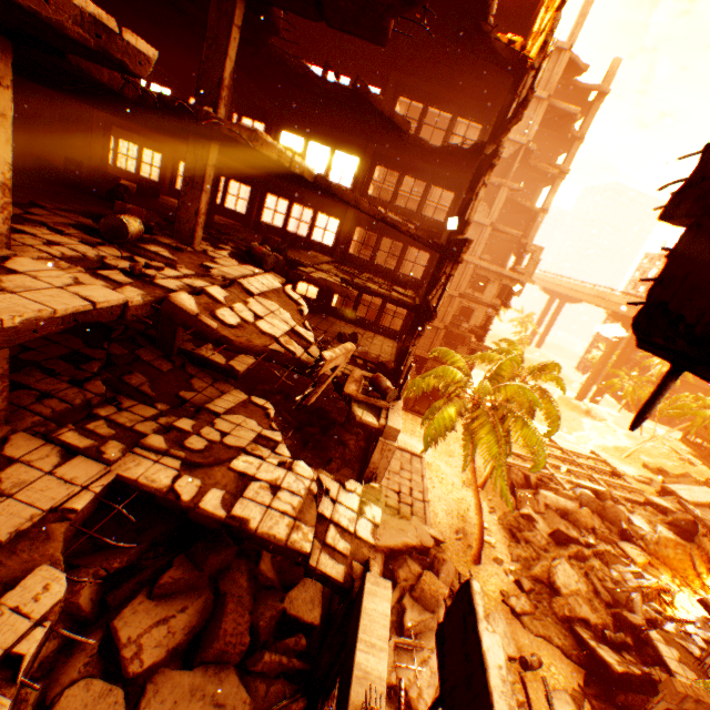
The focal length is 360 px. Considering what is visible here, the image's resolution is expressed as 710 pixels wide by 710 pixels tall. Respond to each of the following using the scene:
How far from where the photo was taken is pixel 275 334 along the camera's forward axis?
7008 millimetres

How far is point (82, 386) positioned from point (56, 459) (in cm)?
247

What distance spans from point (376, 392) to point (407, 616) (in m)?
8.86

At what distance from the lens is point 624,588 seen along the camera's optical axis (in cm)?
1905

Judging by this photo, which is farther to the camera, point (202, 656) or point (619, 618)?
point (619, 618)

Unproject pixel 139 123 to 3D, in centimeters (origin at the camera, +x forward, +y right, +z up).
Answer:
(1217, -740, 793)

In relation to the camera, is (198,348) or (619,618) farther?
(619,618)

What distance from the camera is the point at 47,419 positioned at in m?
6.65

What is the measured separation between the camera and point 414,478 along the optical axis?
81.2ft

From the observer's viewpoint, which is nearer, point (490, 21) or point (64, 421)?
point (64, 421)

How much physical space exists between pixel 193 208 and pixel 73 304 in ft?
19.7

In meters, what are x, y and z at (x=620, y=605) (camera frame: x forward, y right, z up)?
(18.64, 13.95, -13.14)

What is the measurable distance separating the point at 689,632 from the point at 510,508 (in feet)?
27.0

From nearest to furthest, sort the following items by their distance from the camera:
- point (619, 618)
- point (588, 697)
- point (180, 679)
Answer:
1. point (180, 679)
2. point (588, 697)
3. point (619, 618)

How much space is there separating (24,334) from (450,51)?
1557 cm

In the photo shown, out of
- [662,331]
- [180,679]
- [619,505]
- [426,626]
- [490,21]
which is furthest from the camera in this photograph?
[619,505]

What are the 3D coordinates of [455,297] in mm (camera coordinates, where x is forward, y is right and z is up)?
(31484, 8904, 5067)

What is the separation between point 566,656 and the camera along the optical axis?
53.7 ft

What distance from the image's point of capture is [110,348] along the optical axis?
960 centimetres

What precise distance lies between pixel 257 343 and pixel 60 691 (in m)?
5.67

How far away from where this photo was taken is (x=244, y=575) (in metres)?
7.54

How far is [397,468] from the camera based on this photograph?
82.0 feet

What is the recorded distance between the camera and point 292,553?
239 inches
